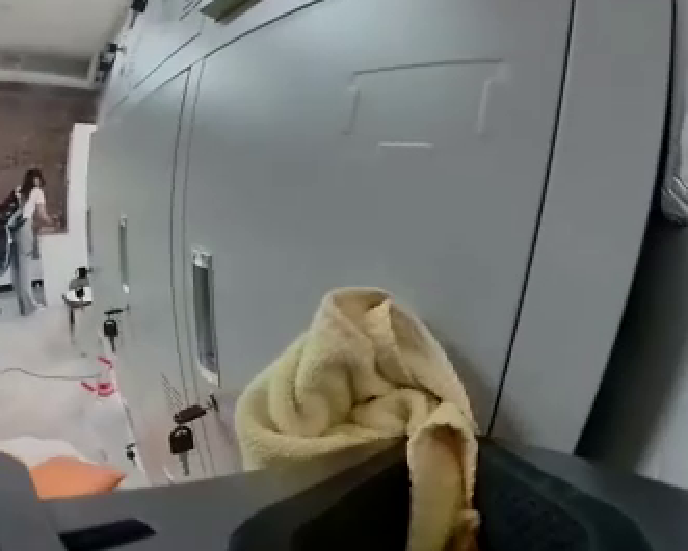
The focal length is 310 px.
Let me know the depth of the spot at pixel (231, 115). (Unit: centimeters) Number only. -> 19.9
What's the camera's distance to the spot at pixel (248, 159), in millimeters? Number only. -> 186
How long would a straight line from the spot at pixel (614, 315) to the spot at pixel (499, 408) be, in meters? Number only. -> 0.052
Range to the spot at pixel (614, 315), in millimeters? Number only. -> 68
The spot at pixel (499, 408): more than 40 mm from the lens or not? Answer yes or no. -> Yes.
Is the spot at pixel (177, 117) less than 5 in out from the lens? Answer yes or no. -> No.
